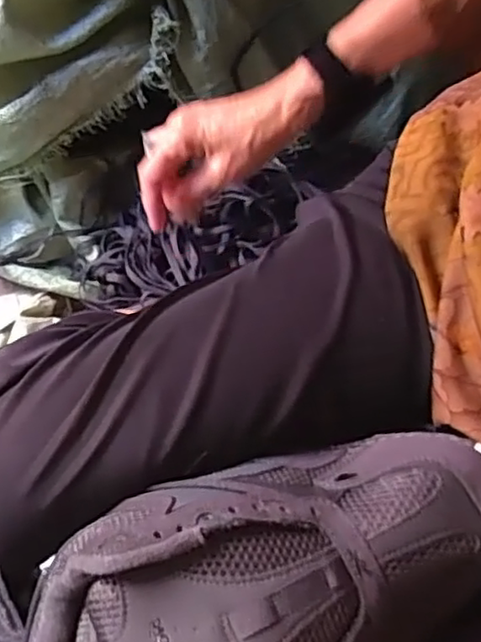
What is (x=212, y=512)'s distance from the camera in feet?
1.00

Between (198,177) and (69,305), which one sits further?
(69,305)

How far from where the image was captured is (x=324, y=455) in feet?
1.22

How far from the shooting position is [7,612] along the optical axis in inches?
17.26

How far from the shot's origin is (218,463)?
1.147 ft

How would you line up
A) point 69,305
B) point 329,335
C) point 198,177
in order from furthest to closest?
point 69,305 → point 198,177 → point 329,335

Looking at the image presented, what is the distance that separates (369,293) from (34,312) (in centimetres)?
48.7

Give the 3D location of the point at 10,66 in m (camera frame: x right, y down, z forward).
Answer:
(-0.244, -0.270, 0.662)

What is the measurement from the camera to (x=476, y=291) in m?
0.35

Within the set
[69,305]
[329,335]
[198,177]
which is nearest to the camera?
[329,335]

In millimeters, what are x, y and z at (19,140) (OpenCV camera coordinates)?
(-243, -198, 693)

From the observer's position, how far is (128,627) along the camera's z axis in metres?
0.28

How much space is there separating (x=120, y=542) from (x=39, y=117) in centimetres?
52.8

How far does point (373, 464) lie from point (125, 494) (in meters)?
0.13

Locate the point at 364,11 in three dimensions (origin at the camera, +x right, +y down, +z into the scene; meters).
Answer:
(0.081, -0.208, 0.450)

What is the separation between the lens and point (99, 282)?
73.6cm

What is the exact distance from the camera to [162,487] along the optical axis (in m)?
0.34

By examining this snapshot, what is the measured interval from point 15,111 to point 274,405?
489 mm

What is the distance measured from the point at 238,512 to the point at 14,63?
1.827 ft

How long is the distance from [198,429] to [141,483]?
3.9cm

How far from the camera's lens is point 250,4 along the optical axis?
67.8 centimetres

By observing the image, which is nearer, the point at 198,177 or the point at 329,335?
the point at 329,335
